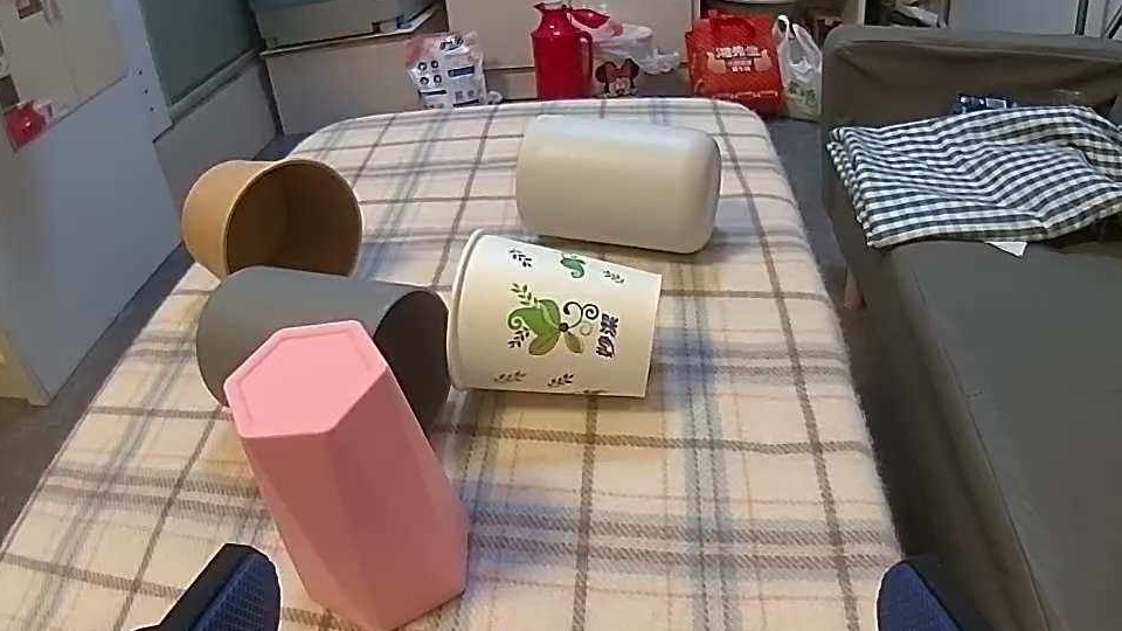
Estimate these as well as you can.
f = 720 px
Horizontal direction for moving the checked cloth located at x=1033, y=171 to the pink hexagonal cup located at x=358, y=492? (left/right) Left.
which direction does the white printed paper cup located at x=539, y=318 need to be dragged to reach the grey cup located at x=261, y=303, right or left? Left.
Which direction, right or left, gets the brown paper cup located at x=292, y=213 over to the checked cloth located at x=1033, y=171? Right.
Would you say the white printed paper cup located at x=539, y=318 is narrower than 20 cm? Yes.
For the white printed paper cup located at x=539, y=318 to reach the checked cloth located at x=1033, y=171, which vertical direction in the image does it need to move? Up.
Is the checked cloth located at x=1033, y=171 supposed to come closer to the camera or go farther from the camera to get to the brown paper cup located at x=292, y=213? Closer.
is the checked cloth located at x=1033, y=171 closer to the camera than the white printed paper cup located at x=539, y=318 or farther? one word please Farther.
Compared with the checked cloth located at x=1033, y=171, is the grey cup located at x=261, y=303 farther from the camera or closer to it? Closer.
